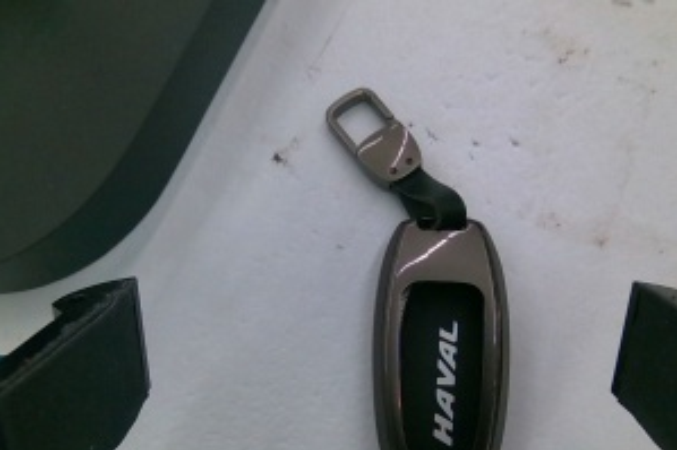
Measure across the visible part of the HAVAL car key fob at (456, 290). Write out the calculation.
Actual span ≈ 4.0 cm
Edge pixels: (375, 303), (503, 283)
Span in pixels = √((503 − 375)² + (303 − 283)²) = 130 px
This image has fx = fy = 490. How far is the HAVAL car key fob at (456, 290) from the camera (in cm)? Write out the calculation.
Distance from the camera = focal length × actual span ÷ span in pixels = 490 × 4.0 ÷ 130 = 15.1 cm
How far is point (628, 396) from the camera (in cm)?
9.5
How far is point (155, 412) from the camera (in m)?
0.174
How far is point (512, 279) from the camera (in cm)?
16.9
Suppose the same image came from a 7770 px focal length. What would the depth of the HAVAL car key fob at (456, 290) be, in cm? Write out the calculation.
Distance from the camera = focal length × actual span ÷ span in pixels = 7770 × 4.0 ÷ 130 = 239.1 cm
